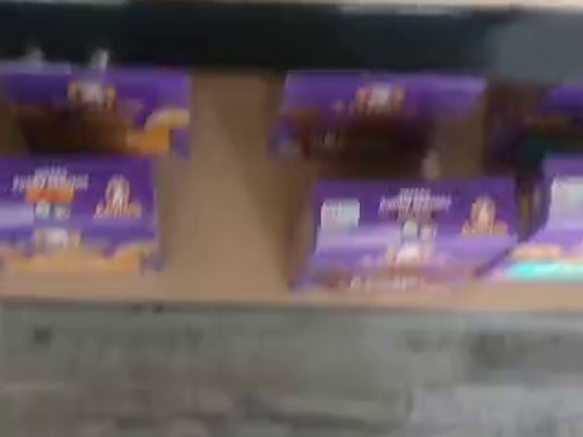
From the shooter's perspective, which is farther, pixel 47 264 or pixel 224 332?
pixel 224 332

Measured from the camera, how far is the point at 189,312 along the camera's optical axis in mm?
1001

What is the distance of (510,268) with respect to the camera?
88.2 cm

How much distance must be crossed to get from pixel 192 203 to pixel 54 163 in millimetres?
203

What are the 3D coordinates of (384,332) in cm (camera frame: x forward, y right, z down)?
(101.1, 8.5, 10.4)

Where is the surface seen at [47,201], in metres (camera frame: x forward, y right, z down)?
(0.737, -0.163, -0.011)

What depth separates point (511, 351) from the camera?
1016mm

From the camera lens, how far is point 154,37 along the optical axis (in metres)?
0.34

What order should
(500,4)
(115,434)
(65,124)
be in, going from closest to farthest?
(500,4)
(65,124)
(115,434)

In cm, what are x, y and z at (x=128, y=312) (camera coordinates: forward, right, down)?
(99.7, -14.8, 8.5)

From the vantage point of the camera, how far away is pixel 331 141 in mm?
892

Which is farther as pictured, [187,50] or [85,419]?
[85,419]

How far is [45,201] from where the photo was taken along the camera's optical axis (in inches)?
29.01

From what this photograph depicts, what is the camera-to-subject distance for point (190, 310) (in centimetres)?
100.2

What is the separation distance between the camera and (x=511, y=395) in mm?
1008

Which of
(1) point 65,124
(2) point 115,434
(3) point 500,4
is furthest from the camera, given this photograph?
(2) point 115,434

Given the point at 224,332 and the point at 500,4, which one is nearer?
the point at 500,4

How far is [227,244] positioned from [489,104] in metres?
0.24

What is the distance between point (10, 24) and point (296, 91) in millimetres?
476

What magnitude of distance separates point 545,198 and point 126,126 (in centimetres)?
31.7

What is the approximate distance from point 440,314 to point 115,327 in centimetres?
29.6

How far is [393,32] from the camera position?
33.2 centimetres

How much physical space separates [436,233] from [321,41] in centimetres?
41.8
